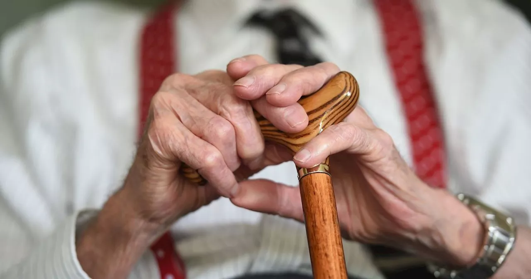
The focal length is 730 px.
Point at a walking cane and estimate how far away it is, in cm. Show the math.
Pixel: (316, 175)
Edges: (315, 92), (316, 277)
Size in pixels = sqrt((316 - 315)^2 + (277 - 92)^2) = 185 px
Physical size: about 12.2 cm
Distance from the camera = focal length * physical size / size in pixels = 730 * 12.2 / 185 = 48.1 cm
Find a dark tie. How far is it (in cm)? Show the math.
Pixel: (288, 35)
Edges: (264, 11), (317, 62)
Size in pixels = sqrt((317 - 264)^2 + (62 - 11)^2) = 74 px
Physical size: about 7.8 cm
Distance from the camera = focal length * physical size / size in pixels = 730 * 7.8 / 74 = 76.9 cm
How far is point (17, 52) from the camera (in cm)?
79.4
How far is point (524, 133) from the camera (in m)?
0.71
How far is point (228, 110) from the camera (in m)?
0.51
